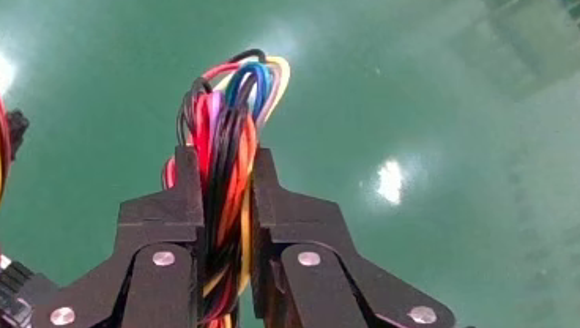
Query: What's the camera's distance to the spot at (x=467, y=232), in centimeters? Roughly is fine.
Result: Roughly 275 centimeters.
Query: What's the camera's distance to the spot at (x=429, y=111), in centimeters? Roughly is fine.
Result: Roughly 294 centimeters.
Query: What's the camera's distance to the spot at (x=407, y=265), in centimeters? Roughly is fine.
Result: Roughly 238 centimeters.
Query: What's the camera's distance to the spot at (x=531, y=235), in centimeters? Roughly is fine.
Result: Roughly 310 centimeters.
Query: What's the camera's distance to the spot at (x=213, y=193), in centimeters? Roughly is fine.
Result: Roughly 15 centimeters.
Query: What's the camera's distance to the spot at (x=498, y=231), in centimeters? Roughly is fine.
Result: Roughly 292 centimeters.
